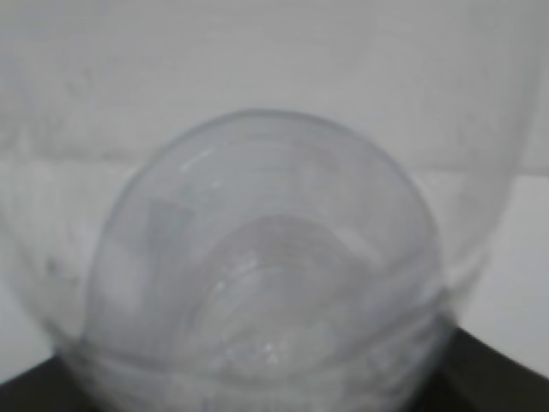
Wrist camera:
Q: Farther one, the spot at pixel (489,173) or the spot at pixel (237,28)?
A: The spot at pixel (489,173)
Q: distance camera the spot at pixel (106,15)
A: About 0.340 meters
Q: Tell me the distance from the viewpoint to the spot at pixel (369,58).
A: About 0.351 meters
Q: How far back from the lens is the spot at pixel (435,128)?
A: About 0.381 meters
